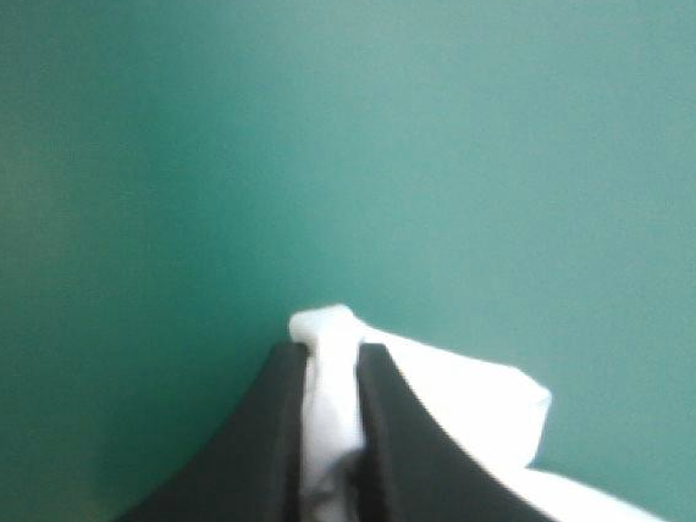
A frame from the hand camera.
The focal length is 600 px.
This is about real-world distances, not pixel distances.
Between pixel x=681, y=289 and pixel x=92, y=165, the distance is 14.5 centimetres.
A straight line from pixel x=493, y=387 to pixel x=675, y=394 would be 4.1 centimetres long.
The camera is separated from pixel x=385, y=176 by 14.9 centimetres.
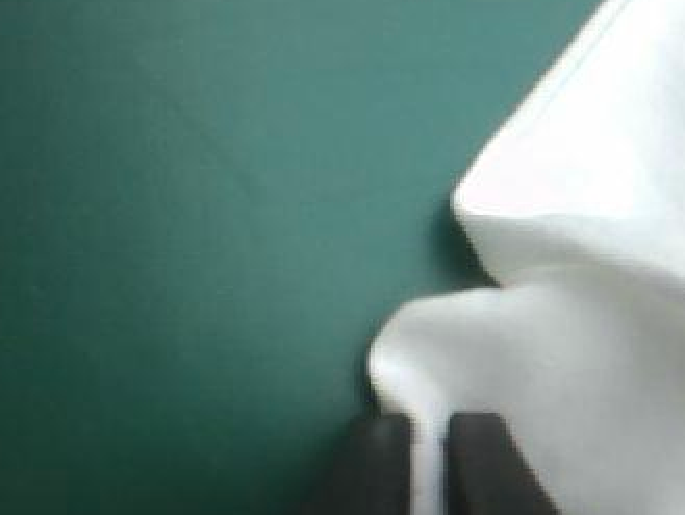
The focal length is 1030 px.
Between pixel x=559, y=372 and pixel x=432, y=336, the distance is 1.6 centimetres.
A straight line from pixel x=563, y=180 to pixel x=600, y=424 would be 3.2 centimetres long.
The camera is separated from pixel x=271, y=101 by 13.2 centimetres.
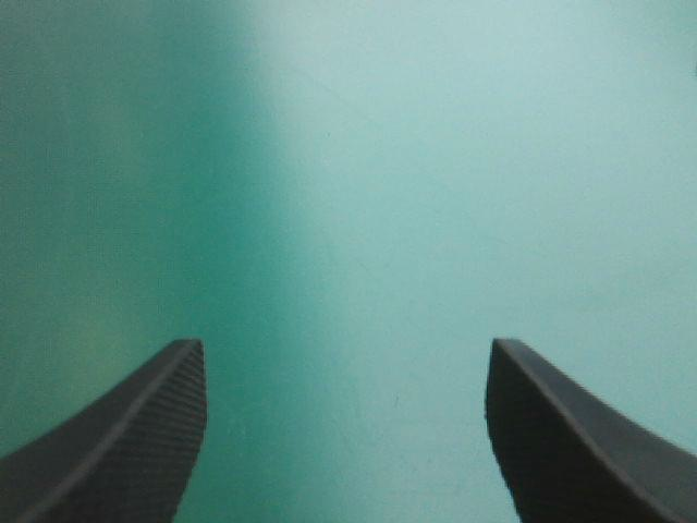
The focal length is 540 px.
Between pixel x=545, y=495 and pixel x=317, y=110, the distance is 37.7 centimetres.
A straight line from pixel x=642, y=39 to pixel x=106, y=304 would be 48.1 centimetres long.
The camera is separated from pixel x=362, y=474 by 26.2 centimetres.
